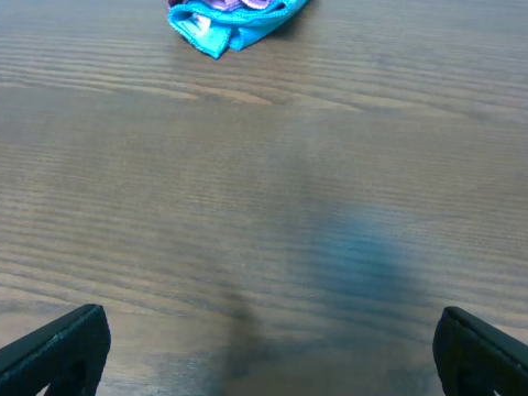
Input: For alignment with the cloth at pixel (213, 29), how much vertical motion in the tool frame does the gripper need? In cm, please. A rough figure will do. Answer in JSON. Positive means down.
Output: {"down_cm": -7}
